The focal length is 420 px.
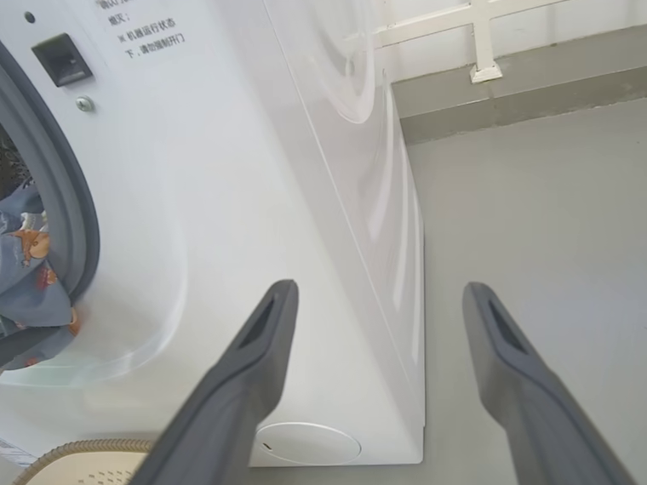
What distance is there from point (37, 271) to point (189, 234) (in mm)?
135

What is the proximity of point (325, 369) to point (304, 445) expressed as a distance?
0.461 ft

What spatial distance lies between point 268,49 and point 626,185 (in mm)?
576

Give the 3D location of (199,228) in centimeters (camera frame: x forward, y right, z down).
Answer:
(21.7, -6.1, -0.7)

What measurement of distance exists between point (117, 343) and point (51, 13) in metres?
0.232

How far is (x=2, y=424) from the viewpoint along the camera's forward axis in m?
0.461

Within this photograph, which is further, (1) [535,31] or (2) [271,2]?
(1) [535,31]

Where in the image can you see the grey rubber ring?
(71, 208)

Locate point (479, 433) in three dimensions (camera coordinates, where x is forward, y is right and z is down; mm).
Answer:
(397, 152, 186)

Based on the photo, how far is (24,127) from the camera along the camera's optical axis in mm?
215

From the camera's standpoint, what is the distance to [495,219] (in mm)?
584

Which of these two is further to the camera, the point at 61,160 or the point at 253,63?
the point at 61,160

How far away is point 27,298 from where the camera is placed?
0.286 m

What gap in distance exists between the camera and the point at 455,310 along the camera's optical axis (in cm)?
50.6

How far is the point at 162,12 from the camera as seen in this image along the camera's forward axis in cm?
14.7

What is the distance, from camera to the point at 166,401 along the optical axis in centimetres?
35.8

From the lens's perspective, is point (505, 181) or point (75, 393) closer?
point (75, 393)

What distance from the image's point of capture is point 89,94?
0.193 m
